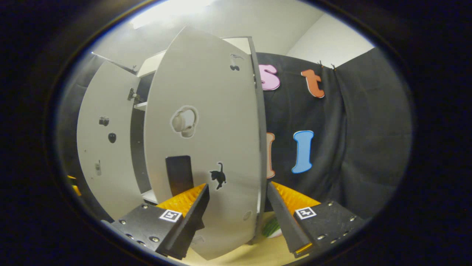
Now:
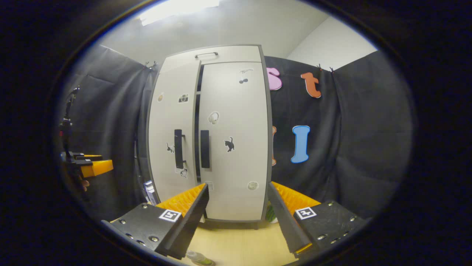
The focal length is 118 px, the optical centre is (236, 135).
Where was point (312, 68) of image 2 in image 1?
[313, 66]
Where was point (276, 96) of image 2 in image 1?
[274, 97]
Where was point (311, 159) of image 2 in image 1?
[314, 168]
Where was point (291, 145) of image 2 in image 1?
[292, 153]
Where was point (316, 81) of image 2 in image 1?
[318, 79]
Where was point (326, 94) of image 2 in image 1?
[329, 93]
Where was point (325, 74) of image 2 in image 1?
[327, 72]
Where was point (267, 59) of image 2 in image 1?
[262, 55]
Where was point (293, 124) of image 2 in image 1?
[294, 129]
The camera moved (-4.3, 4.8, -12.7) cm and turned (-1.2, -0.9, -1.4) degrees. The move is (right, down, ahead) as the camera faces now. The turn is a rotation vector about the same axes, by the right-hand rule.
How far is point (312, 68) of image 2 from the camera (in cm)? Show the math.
In image 1: (313, 66)
Lens distortion: too large to triangulate
Estimated depth ≈ 81.2 cm
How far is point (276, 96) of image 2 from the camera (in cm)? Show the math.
In image 1: (274, 97)
Lens distortion: too large to triangulate
Estimated depth ≈ 81.9 cm
